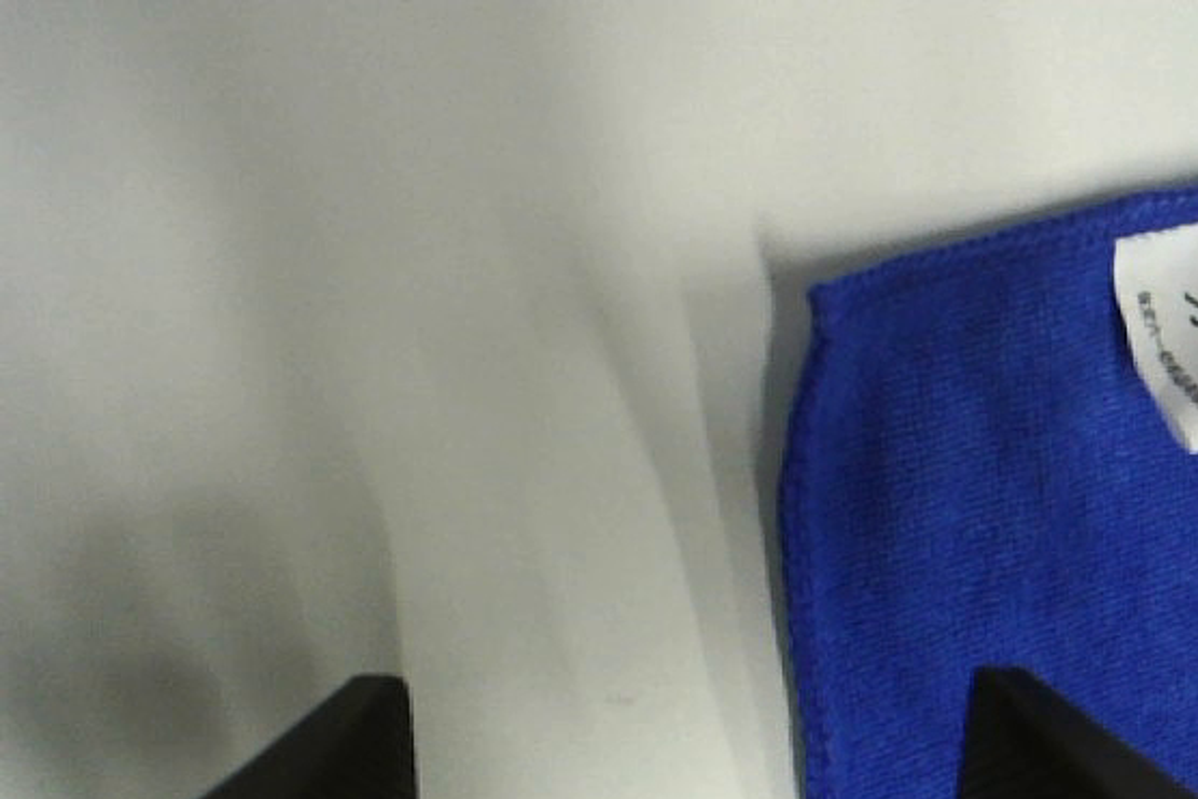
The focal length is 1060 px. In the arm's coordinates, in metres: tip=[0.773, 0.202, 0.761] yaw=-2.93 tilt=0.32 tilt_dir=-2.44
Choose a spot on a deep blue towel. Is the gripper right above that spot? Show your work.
Deep blue towel: at (994, 505)
Where the gripper would land: (618, 645)
Error right in the image: about 0.059 m
Error up in the image: about 0.017 m
Image right, in the arm's axes = (cos(yaw), sin(yaw)) = (cos(-2.93), sin(-2.93)) = (-0.978, -0.210)
Image up, in the arm's axes = (-sin(yaw), cos(yaw)) = (0.210, -0.978)
Move = error right * image right + error up * image up = 0.059 * (-0.978, -0.210) + 0.017 * (0.210, -0.978) = (-0.054, -0.029) m
New position = tip + move = (0.773, 0.202) + (-0.054, -0.029) = (0.719, 0.173) m
Length of the move = sqrt((-0.054)^2 + (-0.029)^2) = 0.061 m
Lined up (within 0.02 m)? 0.061 >= 0.02, so no
